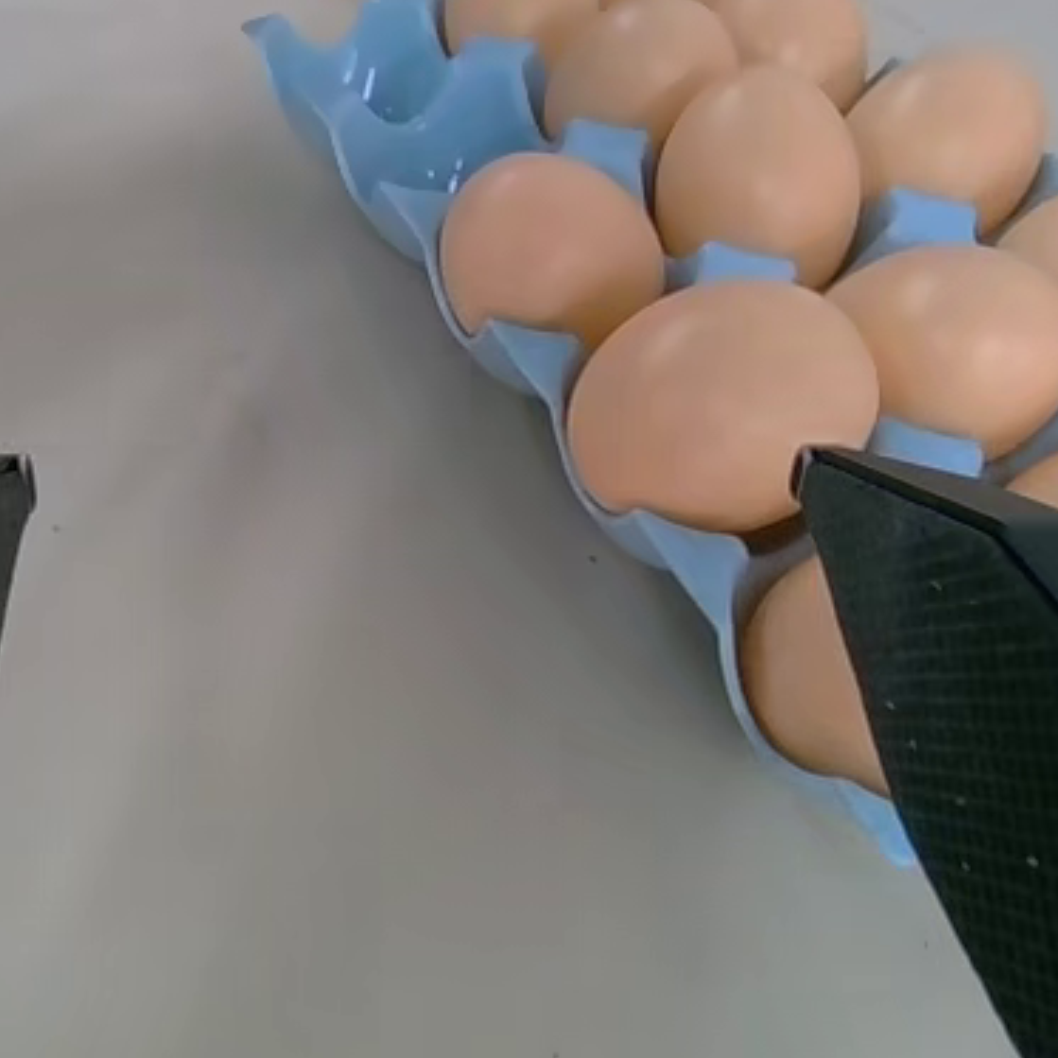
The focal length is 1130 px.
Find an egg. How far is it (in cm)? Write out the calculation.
Position in the image: (699, 401)
Endpoints: (613, 512), (823, 302)
Apparent size = √((823 - 613)² + (512 - 302)²) = 297 px
True size ≈ 5.0 cm
Distance = focal length · true size / apparent size = 1130 · 5.0 / 297 = 19.0 cm
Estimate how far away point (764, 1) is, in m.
0.240
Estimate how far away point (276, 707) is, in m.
0.185
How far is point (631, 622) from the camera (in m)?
0.195
